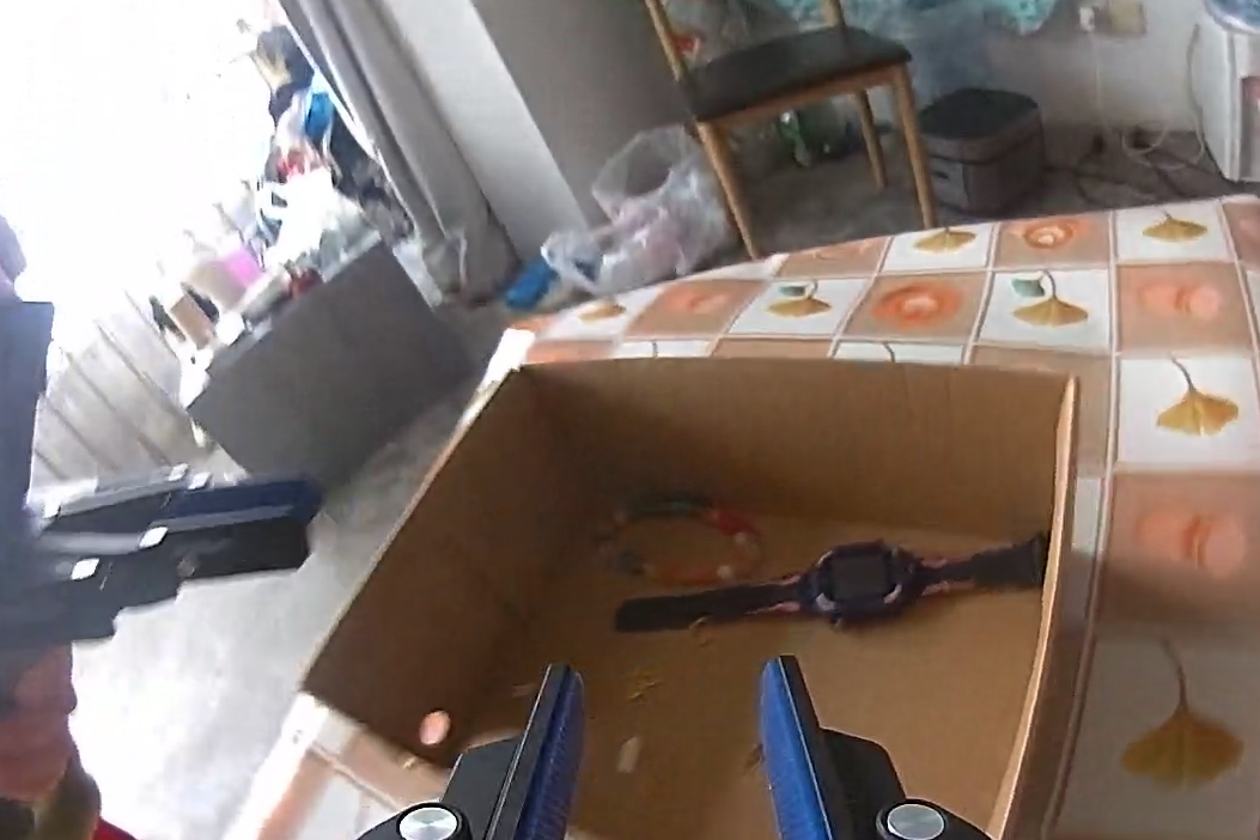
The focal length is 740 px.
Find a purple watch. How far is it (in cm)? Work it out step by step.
Pixel: (859, 577)
Endpoints: (827, 551), (834, 625)
Size in pixels = √((834 − 827)² + (625 − 551)²) = 74 px
Physical size ≈ 3.8 cm
Depth = focal length × physical size / size in pixels = 740 × 3.8 / 74 = 38.0 cm
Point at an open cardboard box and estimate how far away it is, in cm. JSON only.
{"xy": [775, 439], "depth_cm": 37.0}
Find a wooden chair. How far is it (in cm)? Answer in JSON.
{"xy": [775, 44], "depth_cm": 125.1}
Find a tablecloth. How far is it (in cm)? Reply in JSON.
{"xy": [1182, 439], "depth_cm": 33.2}
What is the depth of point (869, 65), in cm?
103.8
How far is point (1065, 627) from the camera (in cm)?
30.6
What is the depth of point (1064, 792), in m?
0.259
